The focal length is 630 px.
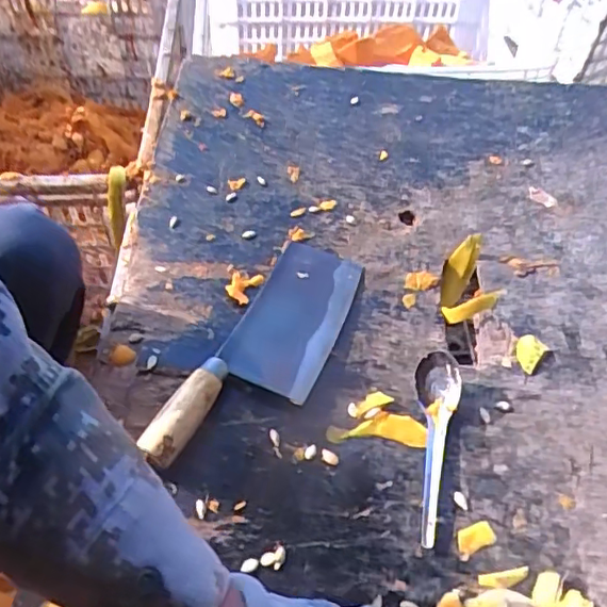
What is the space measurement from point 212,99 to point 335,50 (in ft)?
1.369

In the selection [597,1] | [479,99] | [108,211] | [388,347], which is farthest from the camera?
[597,1]

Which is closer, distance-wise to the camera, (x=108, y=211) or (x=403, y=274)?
(x=403, y=274)

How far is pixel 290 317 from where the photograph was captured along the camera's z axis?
0.580 meters

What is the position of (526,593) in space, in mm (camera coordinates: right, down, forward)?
(158, 205, 445)

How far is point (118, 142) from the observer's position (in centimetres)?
109.9

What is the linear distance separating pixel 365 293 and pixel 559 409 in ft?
0.672

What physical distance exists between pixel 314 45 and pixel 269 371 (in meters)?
0.870

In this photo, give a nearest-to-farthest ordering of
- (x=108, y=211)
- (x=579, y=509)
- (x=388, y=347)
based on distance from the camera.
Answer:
1. (x=579, y=509)
2. (x=388, y=347)
3. (x=108, y=211)

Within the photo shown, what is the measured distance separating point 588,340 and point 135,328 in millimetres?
426

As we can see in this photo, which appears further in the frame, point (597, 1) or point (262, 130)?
point (597, 1)

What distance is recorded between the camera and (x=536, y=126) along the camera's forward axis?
0.820m

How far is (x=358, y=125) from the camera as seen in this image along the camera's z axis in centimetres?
79.9

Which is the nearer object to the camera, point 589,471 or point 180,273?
point 589,471

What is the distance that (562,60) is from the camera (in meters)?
1.514

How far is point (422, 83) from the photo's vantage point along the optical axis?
0.861 metres

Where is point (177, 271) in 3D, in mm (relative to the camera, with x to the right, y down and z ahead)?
(-126, -32, 628)

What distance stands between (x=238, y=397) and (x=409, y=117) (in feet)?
1.515

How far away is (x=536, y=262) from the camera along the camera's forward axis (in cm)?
66.2

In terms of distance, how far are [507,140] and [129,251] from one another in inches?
19.25

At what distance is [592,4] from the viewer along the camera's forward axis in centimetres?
137.0

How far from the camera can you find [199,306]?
1.978ft

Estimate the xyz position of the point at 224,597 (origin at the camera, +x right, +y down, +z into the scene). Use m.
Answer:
(-0.038, 0.143, 0.305)
